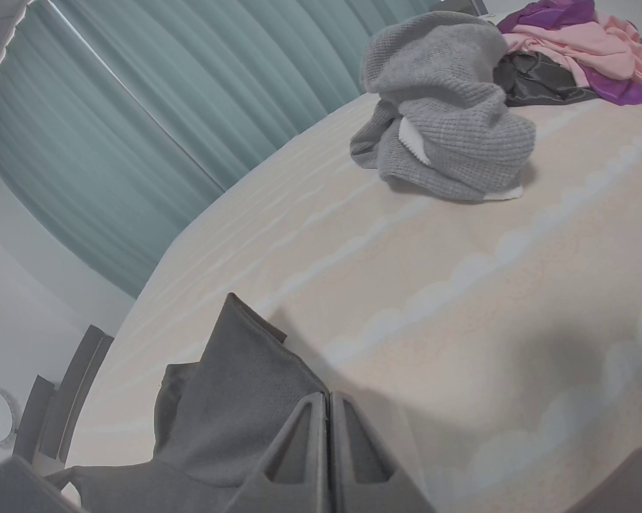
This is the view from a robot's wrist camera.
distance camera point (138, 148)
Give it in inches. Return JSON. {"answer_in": 47.0}
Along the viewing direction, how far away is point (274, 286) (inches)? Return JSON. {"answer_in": 7.9}
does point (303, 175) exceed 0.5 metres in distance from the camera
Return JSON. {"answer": false}
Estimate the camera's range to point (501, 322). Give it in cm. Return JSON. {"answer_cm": 7.8}
